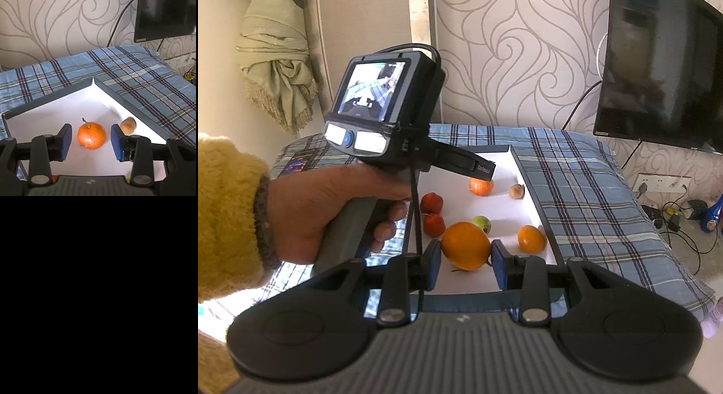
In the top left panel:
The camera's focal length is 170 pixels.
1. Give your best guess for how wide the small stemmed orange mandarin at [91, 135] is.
40 mm
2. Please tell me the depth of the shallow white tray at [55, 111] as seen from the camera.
280 mm
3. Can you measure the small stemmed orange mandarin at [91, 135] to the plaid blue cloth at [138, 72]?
225 mm
